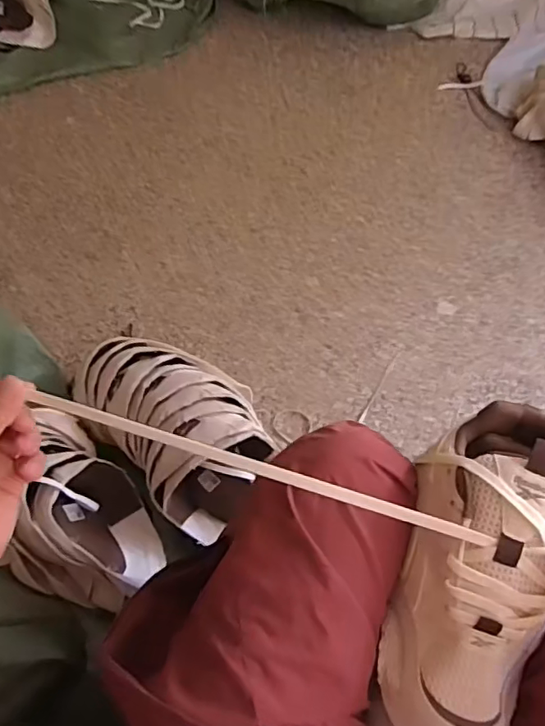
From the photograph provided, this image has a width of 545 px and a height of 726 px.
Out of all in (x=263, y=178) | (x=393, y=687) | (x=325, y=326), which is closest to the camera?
(x=393, y=687)

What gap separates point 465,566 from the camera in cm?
33.9

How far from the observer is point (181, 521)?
754mm

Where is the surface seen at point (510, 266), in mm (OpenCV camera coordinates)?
(454, -182, 1055)

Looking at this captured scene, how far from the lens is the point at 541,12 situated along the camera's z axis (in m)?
1.434

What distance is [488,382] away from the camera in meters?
0.930

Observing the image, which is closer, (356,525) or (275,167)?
(356,525)

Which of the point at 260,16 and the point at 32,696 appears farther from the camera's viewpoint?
the point at 260,16

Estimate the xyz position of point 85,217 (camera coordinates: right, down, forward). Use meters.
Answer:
(-0.360, -0.277, 1.145)

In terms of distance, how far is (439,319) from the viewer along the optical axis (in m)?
1.000

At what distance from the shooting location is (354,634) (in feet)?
1.133

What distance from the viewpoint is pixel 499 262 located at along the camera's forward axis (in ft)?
3.474

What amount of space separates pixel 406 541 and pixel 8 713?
1.765ft

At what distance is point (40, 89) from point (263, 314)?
78.0 cm

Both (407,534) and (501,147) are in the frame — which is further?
(501,147)

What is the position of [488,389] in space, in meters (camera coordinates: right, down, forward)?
(0.369, 0.046, 0.924)

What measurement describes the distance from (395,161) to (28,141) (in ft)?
2.545

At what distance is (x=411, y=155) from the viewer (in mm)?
1243

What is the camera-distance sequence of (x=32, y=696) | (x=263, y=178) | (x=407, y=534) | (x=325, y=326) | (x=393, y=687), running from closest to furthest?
(x=393, y=687)
(x=407, y=534)
(x=32, y=696)
(x=325, y=326)
(x=263, y=178)

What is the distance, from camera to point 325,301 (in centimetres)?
103.0

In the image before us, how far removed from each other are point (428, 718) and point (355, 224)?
949 millimetres

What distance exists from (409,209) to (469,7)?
2.336ft

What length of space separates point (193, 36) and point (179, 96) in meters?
0.221
